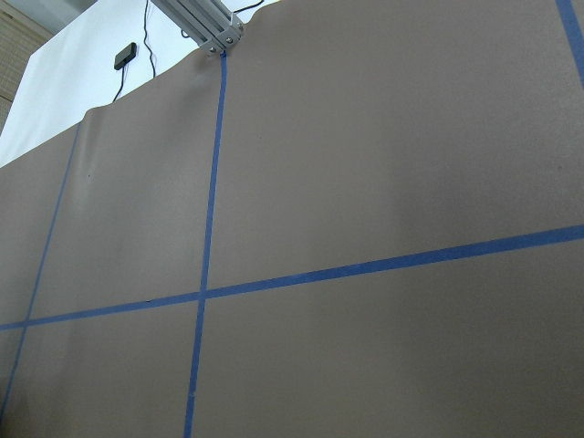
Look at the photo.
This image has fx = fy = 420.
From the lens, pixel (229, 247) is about 0.479 m away.
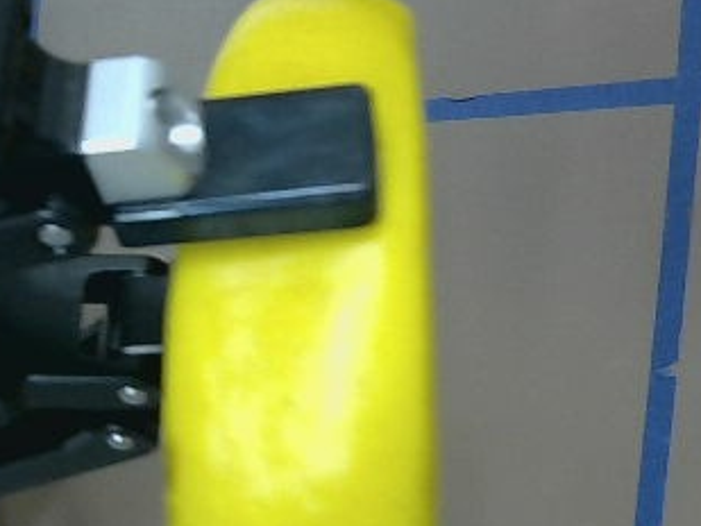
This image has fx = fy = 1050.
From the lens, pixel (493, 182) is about 0.443 m away.
